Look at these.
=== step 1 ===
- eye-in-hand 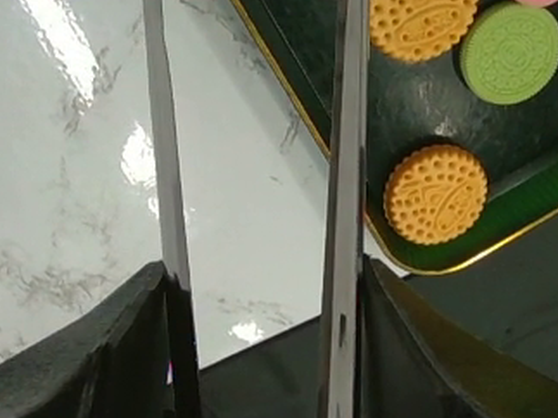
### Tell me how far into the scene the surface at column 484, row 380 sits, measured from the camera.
Approximately 8.1 centimeters.

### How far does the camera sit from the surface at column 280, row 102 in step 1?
Approximately 29.0 centimeters.

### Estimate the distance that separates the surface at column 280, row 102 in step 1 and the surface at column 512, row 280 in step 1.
Approximately 15.7 centimeters.

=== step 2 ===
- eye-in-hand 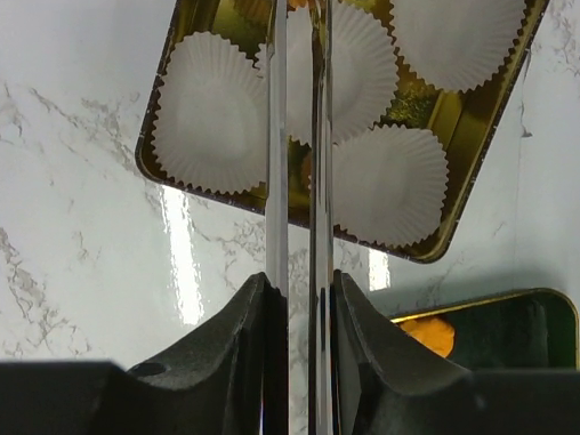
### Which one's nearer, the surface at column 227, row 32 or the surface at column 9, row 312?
The surface at column 227, row 32.

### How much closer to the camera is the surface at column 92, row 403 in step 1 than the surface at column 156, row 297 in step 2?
21.3 centimeters.

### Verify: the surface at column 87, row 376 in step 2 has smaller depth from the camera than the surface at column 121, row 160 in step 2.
Yes.

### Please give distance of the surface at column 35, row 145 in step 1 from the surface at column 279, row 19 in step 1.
Approximately 11.4 centimeters.

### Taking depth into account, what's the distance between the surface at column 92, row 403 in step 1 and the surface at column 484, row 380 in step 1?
Approximately 4.6 centimeters.

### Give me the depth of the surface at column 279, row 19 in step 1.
Approximately 27.0 centimeters.

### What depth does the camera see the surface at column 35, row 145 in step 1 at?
Approximately 28.0 centimeters.

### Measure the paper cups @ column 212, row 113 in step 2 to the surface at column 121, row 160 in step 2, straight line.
Approximately 6.4 centimeters.

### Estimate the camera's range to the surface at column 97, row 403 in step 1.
Approximately 8.2 centimeters.

